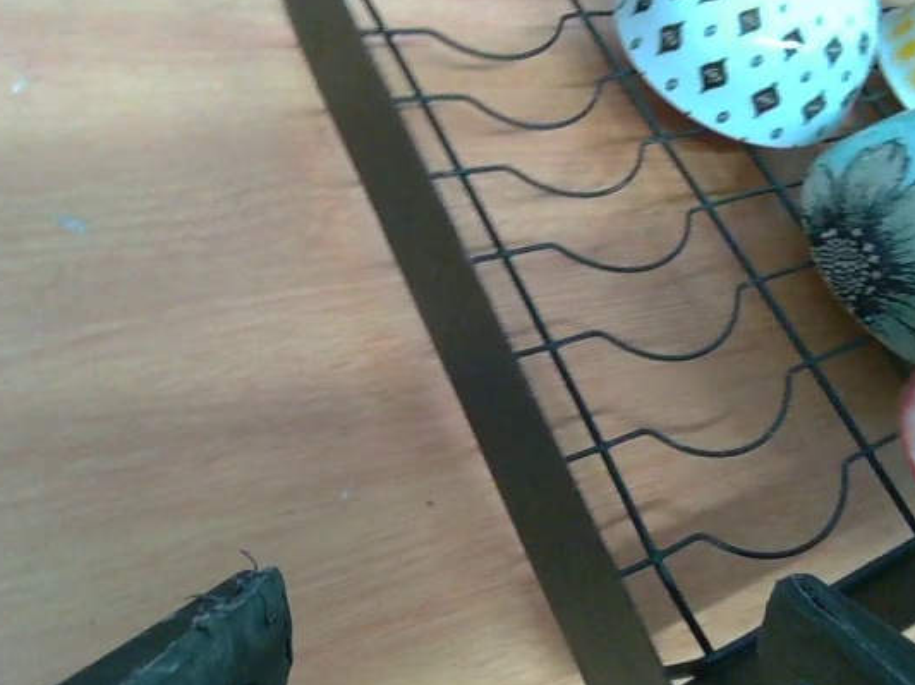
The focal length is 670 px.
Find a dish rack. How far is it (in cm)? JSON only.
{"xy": [634, 536], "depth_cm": 21.8}
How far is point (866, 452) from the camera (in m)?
0.25
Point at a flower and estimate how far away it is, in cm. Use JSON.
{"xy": [878, 230], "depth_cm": 23.7}
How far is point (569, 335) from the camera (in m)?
0.24
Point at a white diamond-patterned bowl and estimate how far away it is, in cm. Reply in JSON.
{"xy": [759, 52], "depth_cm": 25.0}
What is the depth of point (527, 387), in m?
0.15
